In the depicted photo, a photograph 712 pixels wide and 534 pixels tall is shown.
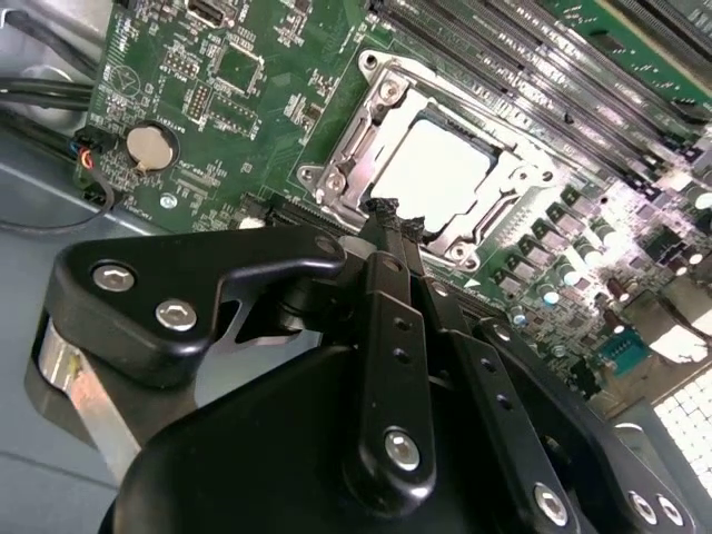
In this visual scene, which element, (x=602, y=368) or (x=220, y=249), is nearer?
(x=220, y=249)

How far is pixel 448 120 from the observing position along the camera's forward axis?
18.5 cm

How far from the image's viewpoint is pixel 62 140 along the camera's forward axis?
8.37 inches

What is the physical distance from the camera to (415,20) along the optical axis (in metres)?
0.166

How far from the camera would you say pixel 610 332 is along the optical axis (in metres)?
0.249

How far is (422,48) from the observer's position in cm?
17.2

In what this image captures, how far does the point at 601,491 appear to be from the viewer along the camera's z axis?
0.079m

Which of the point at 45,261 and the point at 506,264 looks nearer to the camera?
the point at 45,261

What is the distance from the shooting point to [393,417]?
0.067m

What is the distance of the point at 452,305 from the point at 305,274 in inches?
1.61

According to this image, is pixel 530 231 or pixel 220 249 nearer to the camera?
pixel 220 249

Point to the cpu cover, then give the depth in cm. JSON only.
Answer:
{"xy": [367, 138], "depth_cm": 18.7}

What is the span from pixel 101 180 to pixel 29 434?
10.7 centimetres

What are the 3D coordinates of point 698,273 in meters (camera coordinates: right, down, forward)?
(0.172, 0.004, 0.219)

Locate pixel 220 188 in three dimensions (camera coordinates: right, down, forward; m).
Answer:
(-0.063, -0.036, 0.209)

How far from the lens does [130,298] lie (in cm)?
7.1

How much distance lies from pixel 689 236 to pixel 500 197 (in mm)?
100

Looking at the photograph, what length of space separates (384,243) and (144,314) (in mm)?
82
